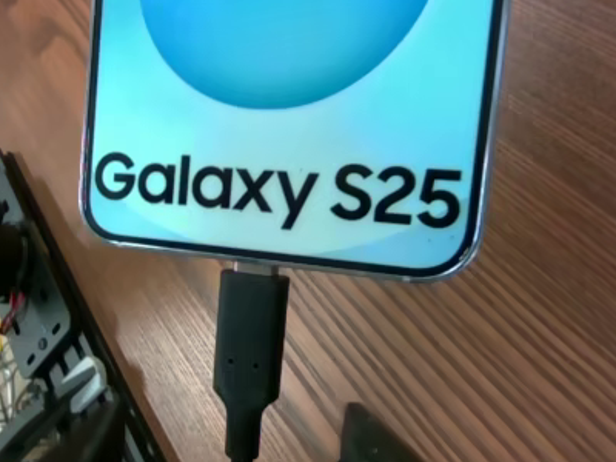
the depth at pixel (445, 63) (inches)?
3.1 inches
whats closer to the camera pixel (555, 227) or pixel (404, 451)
pixel (404, 451)
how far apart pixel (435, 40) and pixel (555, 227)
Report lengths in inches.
7.6 inches
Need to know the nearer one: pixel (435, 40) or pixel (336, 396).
pixel (435, 40)
